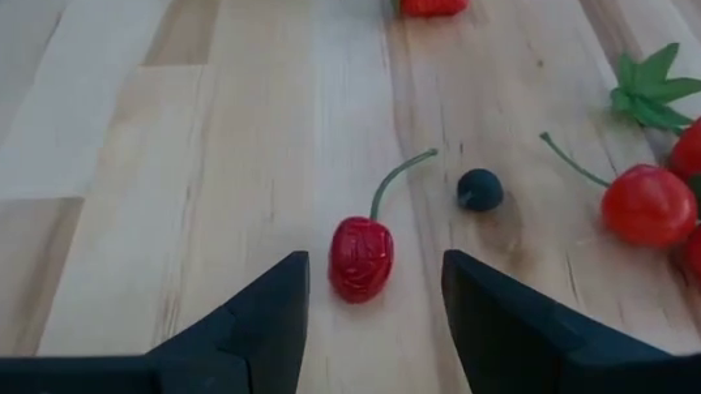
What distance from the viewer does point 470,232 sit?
15.0cm

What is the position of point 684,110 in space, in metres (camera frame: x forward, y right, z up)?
(0.176, 0.136, 0.035)

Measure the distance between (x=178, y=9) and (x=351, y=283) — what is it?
173 millimetres

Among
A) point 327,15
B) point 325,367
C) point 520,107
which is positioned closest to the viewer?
point 325,367

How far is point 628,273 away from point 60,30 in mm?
270

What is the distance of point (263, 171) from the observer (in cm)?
16.3

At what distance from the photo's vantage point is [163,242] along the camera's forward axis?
0.149m

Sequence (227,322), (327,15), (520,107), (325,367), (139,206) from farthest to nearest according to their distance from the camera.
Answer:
(327,15), (520,107), (139,206), (325,367), (227,322)

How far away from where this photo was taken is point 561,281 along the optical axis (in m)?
0.142

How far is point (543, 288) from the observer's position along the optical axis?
141 mm

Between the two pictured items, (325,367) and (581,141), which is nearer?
(325,367)

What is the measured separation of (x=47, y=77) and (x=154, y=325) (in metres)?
0.136

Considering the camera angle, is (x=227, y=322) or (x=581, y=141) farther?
(x=581, y=141)

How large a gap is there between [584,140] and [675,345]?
7.8 cm

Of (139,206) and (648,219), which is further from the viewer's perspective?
(139,206)

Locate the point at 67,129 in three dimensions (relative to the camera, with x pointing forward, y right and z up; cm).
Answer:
(17.5, -12.0, 2.8)

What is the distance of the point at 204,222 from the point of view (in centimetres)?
15.3

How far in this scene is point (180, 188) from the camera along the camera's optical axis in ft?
0.525

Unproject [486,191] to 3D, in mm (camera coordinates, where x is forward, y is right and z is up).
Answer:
(148, 47, 2)

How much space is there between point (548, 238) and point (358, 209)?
6.7cm

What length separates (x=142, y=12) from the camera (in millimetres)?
213

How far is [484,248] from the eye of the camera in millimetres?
147

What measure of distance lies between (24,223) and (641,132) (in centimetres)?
24.1
